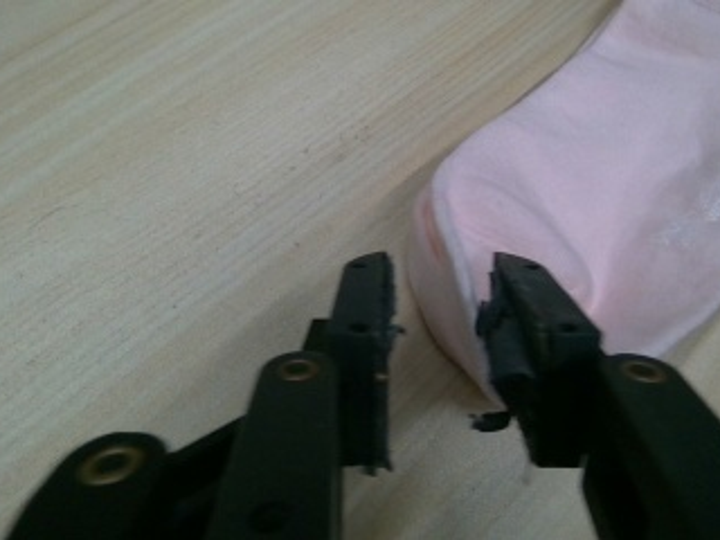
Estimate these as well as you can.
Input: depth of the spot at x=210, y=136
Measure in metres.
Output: ~0.141 m.
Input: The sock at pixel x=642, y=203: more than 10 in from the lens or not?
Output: No.
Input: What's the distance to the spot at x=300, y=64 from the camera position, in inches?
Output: ~6.0 in.
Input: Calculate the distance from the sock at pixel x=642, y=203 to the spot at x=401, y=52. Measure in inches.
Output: ~3.5 in.
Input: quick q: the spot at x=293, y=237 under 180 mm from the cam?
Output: Yes.
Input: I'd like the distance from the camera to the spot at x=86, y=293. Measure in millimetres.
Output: ~124 mm.
